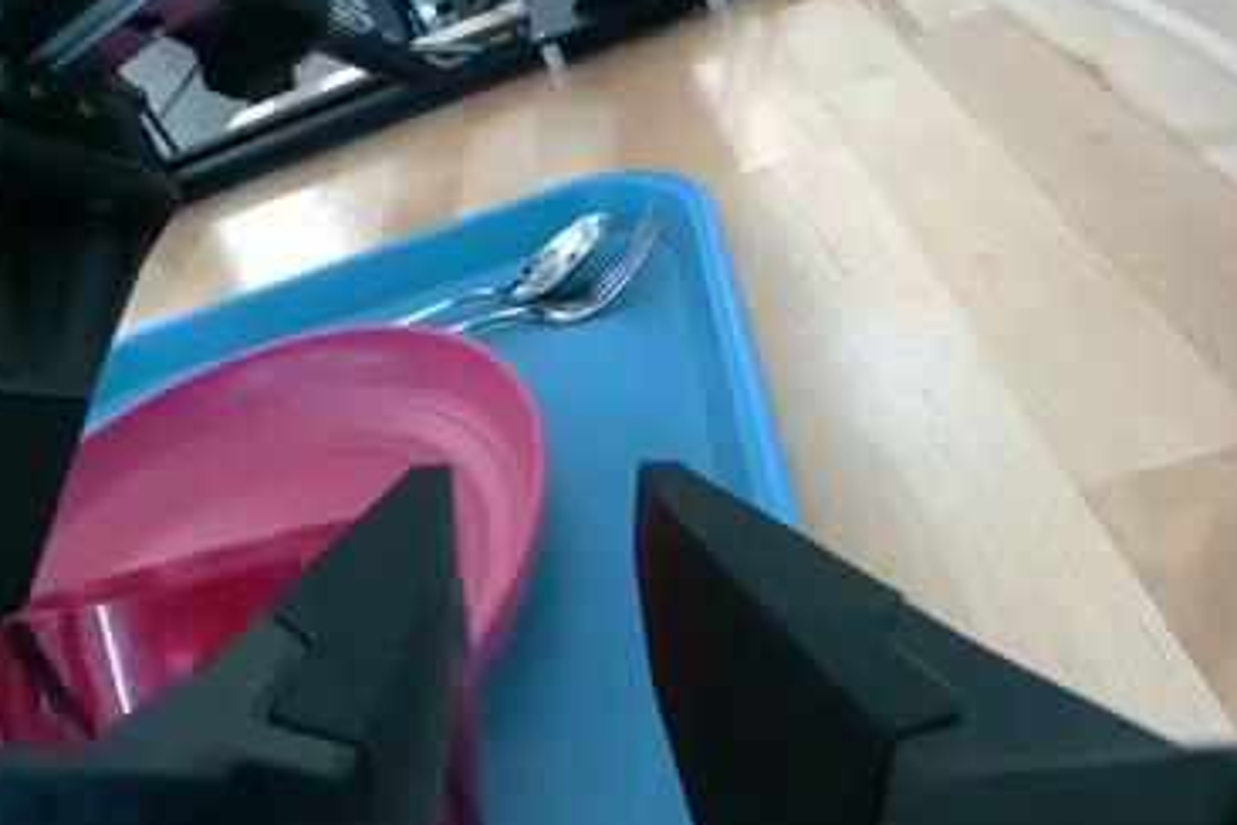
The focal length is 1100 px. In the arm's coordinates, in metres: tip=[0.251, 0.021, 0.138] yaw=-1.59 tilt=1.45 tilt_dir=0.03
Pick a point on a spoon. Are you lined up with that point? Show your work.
Spoon: at (542, 272)
Going straight down, the gripper lands: below the image
Error right in the image ≈ -0.032 m
Error up in the image ≈ 0.337 m
Image right, in the arm's axes = (cos(yaw), sin(yaw)) = (cos(-1.59), sin(-1.59)) = (-0.019, -1.000)
Image up, in the arm's axes = (-sin(yaw), cos(yaw)) = (1.000, -0.019)
Move = error right · image right + error up · image up = -0.032 · (-0.019, -1.000) + 0.337 · (1.000, -0.019) = (0.338, 0.026) m
Target = tip + move = (0.251, 0.021) + (0.338, 0.026) = (0.589, 0.047) m
Distance to move = √(0.338² + 0.026²) = 0.339 m
Lined up (within 0.02 m)? 0.339 ≥ 0.02, so no
